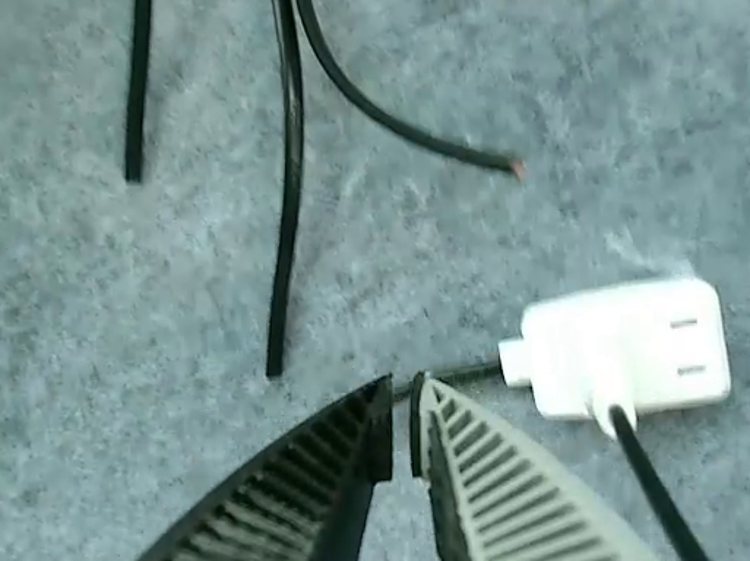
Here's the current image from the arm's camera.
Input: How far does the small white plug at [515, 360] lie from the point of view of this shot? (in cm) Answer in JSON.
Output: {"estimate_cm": 17.6}
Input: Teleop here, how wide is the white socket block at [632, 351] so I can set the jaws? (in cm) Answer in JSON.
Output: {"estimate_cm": 3.1}
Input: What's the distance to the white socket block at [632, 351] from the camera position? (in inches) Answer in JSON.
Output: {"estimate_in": 6.4}
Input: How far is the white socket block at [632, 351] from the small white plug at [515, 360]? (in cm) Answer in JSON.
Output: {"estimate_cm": 3.0}
